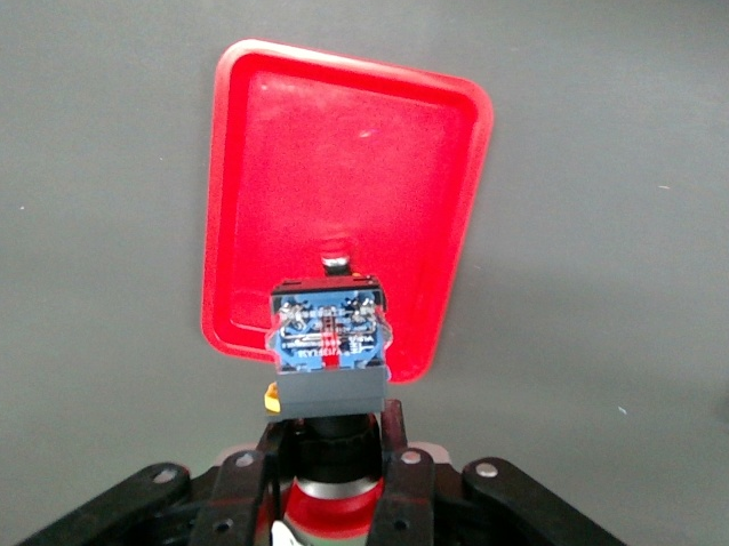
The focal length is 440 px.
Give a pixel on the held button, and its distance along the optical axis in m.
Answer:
[327, 342], 0.132 m

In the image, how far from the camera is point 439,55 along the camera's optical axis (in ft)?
1.408

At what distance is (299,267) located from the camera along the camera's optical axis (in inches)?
19.79

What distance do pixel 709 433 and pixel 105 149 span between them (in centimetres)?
79.8

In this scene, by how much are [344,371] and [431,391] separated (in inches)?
17.61

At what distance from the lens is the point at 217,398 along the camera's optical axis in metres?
0.563

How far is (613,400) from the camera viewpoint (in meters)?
0.548

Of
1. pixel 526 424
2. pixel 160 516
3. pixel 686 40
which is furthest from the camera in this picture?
pixel 526 424

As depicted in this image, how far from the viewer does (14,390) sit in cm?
56.7

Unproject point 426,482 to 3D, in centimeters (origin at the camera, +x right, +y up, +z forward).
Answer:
(1.5, -5.1, 10.7)

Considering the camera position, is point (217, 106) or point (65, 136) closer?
point (217, 106)

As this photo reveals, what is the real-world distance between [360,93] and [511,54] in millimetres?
151

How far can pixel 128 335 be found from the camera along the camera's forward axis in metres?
0.537

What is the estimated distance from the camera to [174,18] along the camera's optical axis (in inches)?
16.75

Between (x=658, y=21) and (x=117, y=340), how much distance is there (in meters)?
0.675

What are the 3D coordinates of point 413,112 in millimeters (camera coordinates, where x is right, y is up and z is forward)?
(49, 161, 446)

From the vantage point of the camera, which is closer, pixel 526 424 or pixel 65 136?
pixel 65 136

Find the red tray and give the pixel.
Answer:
(342, 149)

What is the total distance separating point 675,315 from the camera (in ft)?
1.668
